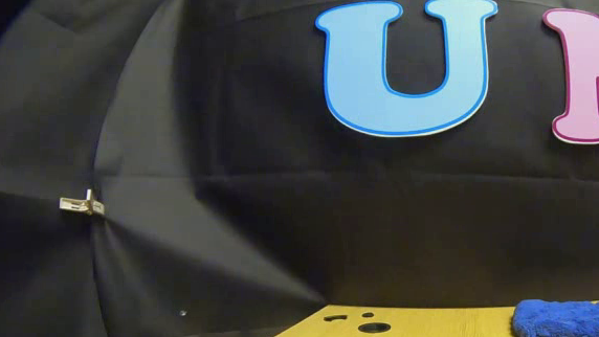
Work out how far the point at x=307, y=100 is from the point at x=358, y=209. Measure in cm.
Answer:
Roughly 25.2 centimetres.
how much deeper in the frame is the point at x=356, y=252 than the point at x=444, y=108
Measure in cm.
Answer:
Roughly 8.9 centimetres.
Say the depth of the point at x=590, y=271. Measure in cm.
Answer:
Roughly 43.6 centimetres.
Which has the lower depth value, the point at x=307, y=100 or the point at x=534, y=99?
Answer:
The point at x=534, y=99.
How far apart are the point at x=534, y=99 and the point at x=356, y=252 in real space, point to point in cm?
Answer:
Roughly 46.7 centimetres.
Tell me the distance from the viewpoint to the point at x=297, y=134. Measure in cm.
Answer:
Roughly 64.6 centimetres.
